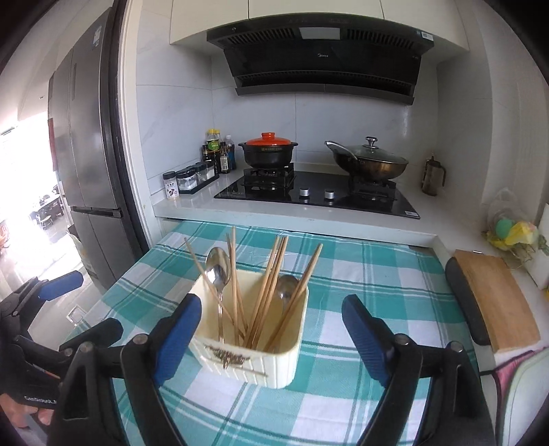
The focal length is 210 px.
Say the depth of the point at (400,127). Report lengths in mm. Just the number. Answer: 824
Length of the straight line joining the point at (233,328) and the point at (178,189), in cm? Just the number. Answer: 68.3
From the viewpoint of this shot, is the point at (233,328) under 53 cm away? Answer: Yes
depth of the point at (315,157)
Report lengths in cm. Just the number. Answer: 106.1
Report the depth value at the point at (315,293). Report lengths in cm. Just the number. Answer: 43.5
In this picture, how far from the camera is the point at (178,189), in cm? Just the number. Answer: 80.0
